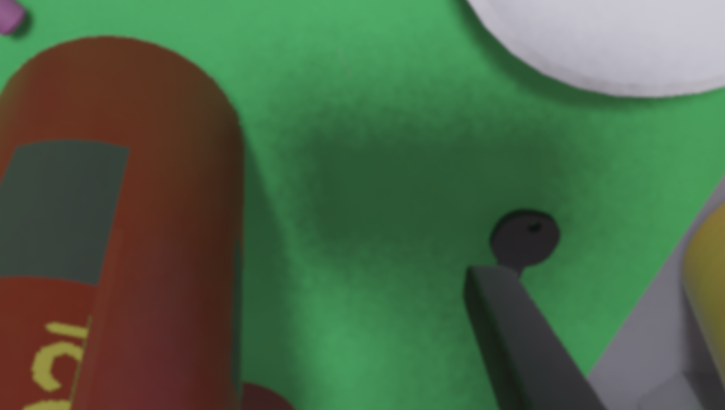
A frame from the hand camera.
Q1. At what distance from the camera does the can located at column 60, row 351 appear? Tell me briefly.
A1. I'd estimate 10.6 centimetres.

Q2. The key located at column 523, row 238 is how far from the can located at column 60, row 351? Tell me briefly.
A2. 15.7 centimetres

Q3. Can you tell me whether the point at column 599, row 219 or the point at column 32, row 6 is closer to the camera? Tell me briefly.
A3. The point at column 32, row 6 is nearer the lens.

